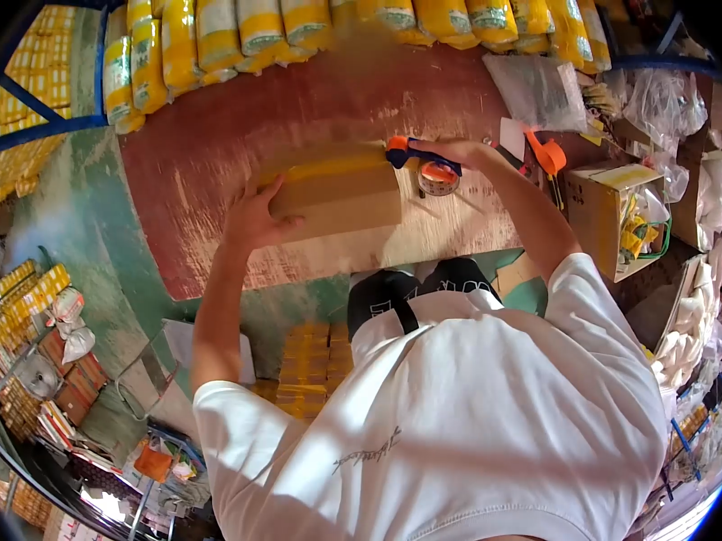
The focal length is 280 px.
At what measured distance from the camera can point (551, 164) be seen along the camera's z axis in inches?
21.47

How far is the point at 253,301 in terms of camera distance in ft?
5.579

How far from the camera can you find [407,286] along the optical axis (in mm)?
660

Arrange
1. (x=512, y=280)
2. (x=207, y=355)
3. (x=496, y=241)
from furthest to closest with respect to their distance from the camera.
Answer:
(x=512, y=280)
(x=496, y=241)
(x=207, y=355)

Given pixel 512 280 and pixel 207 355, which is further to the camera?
pixel 512 280

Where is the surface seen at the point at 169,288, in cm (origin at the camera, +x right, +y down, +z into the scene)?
(-65.2, 5.6, 78.0)

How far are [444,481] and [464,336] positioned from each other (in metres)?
0.207

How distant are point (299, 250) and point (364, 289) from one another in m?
0.196

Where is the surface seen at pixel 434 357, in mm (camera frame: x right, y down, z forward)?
(93, 108, 325)

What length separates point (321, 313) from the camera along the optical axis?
65.20 inches

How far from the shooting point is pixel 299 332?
1701 millimetres

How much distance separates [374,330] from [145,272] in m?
1.923

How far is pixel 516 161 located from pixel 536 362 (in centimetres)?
55.9

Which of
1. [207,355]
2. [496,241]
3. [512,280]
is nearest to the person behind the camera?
[207,355]

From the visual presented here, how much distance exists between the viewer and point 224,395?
0.312 metres

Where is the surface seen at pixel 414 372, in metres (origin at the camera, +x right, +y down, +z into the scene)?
(0.066, 0.124, 0.318)

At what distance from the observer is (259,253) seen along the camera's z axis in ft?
2.399

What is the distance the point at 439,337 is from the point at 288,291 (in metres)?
1.410

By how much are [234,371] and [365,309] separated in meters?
0.351

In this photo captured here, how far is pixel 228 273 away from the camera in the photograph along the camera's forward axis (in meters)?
0.394

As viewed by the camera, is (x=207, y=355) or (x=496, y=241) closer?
(x=207, y=355)

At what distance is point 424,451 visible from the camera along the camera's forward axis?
203mm
